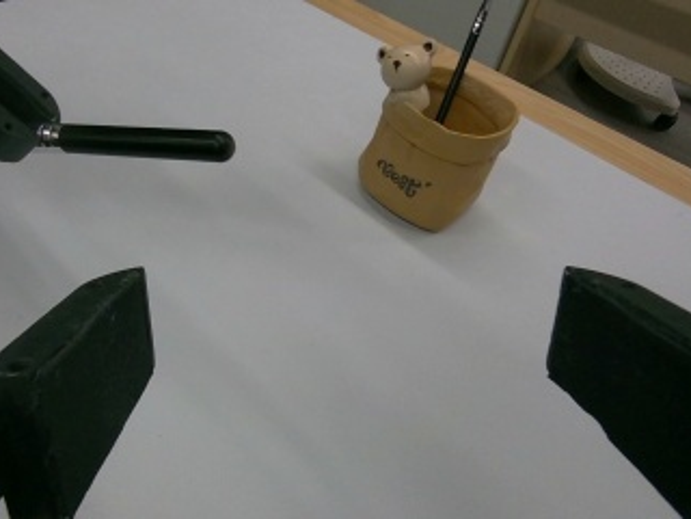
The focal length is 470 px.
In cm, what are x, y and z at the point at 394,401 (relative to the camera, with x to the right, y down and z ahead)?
(2.4, 7.0, 23.6)

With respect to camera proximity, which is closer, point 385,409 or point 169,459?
point 169,459

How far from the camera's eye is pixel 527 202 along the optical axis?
35.4cm

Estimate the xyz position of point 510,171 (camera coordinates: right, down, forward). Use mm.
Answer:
(128, -68, 376)

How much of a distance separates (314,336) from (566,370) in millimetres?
167

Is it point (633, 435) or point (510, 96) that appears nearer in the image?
point (633, 435)

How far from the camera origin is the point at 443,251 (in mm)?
308

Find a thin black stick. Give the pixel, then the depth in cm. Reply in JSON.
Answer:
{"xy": [456, 74], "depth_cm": 29.8}

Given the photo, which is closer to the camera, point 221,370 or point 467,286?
point 221,370

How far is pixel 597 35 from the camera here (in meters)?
1.316

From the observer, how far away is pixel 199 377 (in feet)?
0.740

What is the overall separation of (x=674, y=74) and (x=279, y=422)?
1.467 metres

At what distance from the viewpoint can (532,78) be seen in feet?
5.696

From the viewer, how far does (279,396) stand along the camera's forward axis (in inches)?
8.92

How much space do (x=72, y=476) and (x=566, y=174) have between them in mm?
399

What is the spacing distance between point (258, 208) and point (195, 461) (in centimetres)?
16.1

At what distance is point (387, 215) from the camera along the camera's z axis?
12.65 inches

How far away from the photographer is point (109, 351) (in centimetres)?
7.5

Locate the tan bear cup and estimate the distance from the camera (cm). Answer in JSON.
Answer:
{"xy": [435, 158], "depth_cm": 27.4}
